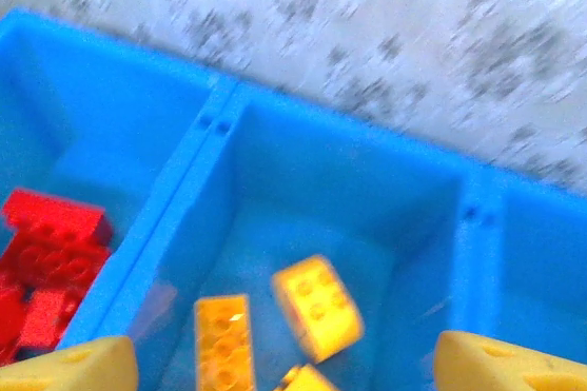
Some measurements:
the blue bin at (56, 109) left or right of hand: left
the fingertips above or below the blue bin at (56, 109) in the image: below
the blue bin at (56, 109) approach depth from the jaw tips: 22.7 cm
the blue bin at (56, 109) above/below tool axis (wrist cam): up 0.4 cm
